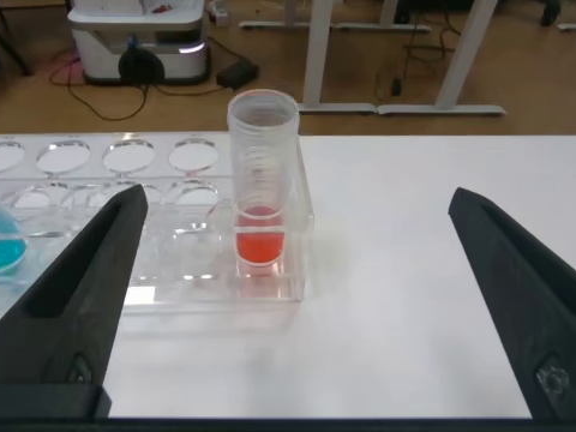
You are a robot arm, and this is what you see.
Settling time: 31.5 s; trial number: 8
Q: Can you tell me whether the spot at pixel 77,33 or the spot at pixel 148,297 is closer to the camera?
A: The spot at pixel 148,297.
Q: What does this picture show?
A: Between two dark gripper fingers, a clear rack on a white table holds a clear tube with red liquid, with something blue at the left and a floor with table legs and cables behind.
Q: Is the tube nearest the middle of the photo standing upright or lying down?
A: Standing upright
Q: Depth of the spot at pixel 400,383 minus depth of the red-liquid tube at pixel 262,180? Use mm. No need to be exact. Don't use digits.
A: Twenty-eight millimetres.
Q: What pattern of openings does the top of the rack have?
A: Rows of round holes
Q: Camera-to-spot at pixel 460,294 range? Use mm. No need to be exact. Don't use digits.
A: Two hundred forty-seven millimetres.
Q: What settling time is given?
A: 31.5 s
